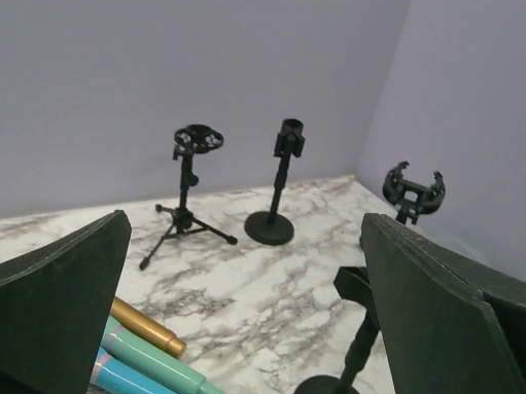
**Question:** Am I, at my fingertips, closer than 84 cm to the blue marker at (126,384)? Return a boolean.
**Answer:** True

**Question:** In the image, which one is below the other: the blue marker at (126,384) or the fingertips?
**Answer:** The blue marker at (126,384)

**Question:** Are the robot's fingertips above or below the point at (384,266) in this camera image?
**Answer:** Above

